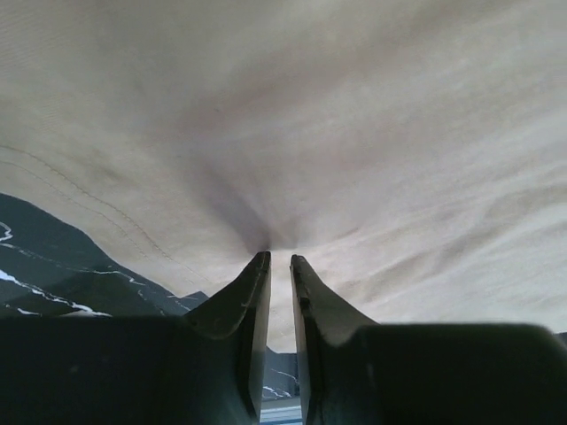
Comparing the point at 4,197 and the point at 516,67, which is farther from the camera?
the point at 4,197

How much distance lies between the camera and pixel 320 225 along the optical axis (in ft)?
0.451

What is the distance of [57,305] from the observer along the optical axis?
21.1cm

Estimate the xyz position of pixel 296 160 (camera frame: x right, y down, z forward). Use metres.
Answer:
(0.004, -0.018, 0.113)

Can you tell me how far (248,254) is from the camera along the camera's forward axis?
15.5cm

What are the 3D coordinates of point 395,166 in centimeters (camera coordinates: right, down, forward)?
(3.7, -1.6, 11.6)

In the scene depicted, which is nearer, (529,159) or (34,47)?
(34,47)

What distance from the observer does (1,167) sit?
126 millimetres

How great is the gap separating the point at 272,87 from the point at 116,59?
0.044 m

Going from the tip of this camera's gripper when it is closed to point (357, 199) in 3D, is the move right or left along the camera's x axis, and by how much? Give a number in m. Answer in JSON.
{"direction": "right", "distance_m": 0.028}

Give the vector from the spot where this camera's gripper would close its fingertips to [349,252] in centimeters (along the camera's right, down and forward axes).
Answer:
(3.0, -0.3, 0.2)

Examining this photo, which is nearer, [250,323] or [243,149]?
[250,323]

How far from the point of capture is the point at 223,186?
124mm

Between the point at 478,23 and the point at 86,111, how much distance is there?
11.3 centimetres

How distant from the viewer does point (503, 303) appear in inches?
7.55

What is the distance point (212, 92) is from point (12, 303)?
20.4 cm

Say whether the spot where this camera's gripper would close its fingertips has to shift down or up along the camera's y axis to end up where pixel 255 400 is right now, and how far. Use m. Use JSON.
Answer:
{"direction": "down", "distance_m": 0.023}

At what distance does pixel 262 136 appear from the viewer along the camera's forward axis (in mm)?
108

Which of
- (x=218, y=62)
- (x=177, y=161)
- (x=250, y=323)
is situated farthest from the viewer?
(x=177, y=161)

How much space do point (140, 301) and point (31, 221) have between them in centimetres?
7.8

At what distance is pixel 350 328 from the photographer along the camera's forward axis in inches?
2.79

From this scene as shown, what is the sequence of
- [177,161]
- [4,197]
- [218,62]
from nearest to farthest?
[218,62]
[177,161]
[4,197]

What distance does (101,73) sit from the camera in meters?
0.097

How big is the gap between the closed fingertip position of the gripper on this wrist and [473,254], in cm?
8.9

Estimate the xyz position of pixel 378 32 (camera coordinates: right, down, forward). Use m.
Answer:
(0.024, -0.047, 0.087)

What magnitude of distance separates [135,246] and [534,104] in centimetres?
16.1

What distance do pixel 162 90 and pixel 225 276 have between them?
99mm
